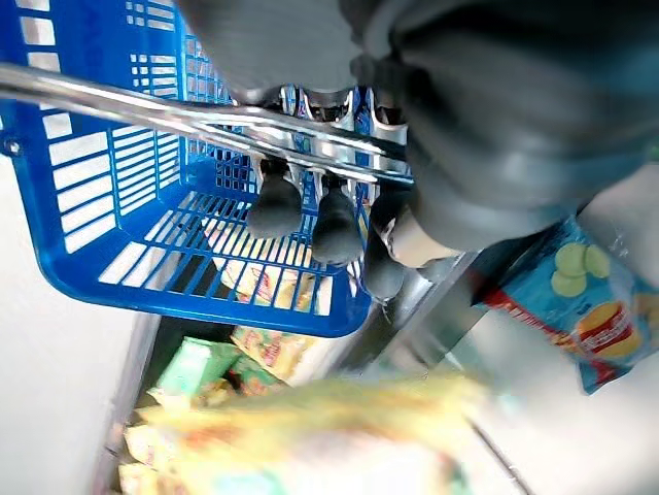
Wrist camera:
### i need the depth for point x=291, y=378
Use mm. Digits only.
837

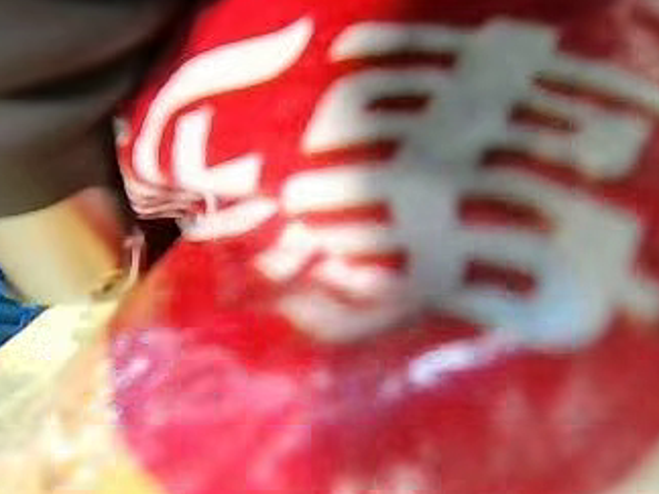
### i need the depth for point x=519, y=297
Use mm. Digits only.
65

